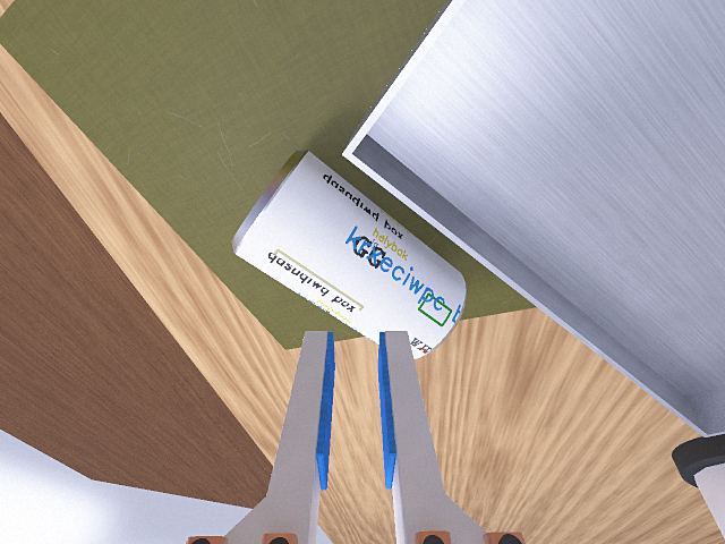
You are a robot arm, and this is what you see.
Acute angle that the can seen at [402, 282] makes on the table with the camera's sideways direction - 38 deg
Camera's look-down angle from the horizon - 48 deg
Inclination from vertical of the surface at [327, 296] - 85 deg
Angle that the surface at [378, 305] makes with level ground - 19 deg
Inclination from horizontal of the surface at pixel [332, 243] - 40 deg
